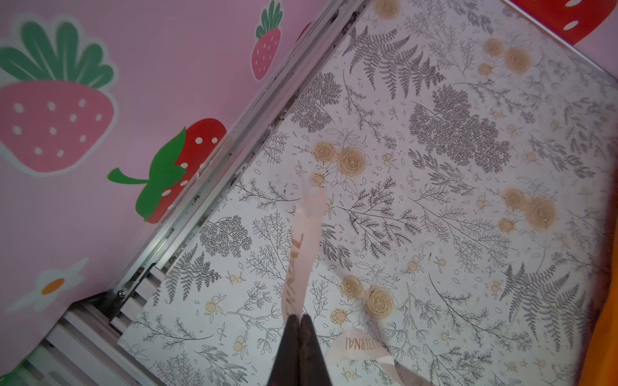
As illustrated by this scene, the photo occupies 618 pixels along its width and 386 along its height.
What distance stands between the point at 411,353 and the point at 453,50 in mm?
415

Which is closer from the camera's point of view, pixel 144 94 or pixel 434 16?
pixel 144 94

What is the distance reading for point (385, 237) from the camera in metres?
0.30

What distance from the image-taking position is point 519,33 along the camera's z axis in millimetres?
338

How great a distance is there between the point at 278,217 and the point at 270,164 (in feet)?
0.23

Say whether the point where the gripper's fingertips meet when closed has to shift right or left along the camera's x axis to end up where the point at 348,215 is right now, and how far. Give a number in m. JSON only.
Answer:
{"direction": "right", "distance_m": 0.067}

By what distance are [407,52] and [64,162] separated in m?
0.42

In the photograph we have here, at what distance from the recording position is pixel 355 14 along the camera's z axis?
1.089 feet

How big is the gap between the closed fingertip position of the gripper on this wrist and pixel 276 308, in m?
0.20

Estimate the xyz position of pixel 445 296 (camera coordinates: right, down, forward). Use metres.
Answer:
(0.197, 0.119, 0.291)

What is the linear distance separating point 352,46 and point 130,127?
12.15 inches

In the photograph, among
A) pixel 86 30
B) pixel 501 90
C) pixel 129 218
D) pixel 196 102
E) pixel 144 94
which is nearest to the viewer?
pixel 86 30

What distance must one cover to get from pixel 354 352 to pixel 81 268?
1.110 ft

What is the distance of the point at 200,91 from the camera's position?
0.24 meters

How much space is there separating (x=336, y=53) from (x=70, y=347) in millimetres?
505

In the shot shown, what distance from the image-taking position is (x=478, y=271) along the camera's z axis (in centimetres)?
29.6

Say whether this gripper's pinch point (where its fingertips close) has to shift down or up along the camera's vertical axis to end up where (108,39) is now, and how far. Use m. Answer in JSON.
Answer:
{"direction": "up", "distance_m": 0.151}

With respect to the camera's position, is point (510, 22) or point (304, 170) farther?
point (510, 22)

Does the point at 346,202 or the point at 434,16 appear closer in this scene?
the point at 346,202

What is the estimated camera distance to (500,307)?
292mm

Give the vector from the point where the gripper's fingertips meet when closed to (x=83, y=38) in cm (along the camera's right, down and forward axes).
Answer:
(-13.0, -14.4, 3.7)

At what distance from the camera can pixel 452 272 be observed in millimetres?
295

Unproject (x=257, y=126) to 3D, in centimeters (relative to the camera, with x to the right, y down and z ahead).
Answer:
(-6.6, -10.8, 32.8)

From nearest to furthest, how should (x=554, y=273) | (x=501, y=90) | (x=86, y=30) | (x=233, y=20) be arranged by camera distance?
(x=86, y=30) < (x=233, y=20) < (x=554, y=273) < (x=501, y=90)

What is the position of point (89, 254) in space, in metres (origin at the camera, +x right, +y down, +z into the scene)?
(-0.236, 0.055, 0.242)

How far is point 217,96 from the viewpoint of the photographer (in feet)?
0.88

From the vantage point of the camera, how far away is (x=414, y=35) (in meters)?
0.33
